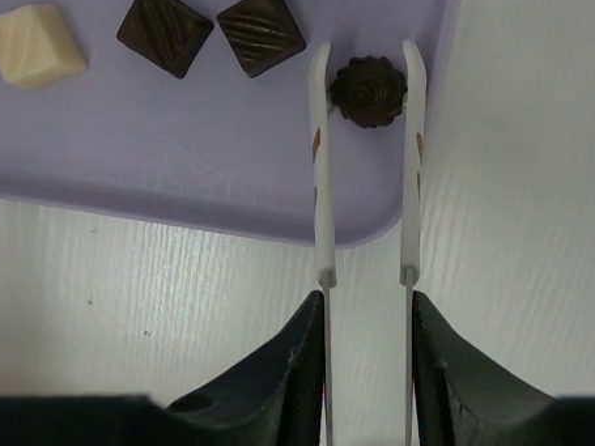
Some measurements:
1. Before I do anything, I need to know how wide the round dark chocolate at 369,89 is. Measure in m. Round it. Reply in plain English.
To grasp the round dark chocolate at 369,89, the gripper must open about 0.03 metres.
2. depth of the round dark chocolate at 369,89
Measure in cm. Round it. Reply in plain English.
Relative to the camera, the round dark chocolate at 369,89 sits at a depth of 20 centimetres.
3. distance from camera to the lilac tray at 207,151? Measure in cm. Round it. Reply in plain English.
Seen from the camera, the lilac tray at 207,151 lies at a depth of 22 centimetres.
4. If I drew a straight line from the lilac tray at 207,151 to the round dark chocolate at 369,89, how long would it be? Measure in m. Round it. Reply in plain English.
Between the lilac tray at 207,151 and the round dark chocolate at 369,89, the distance is 0.07 metres.
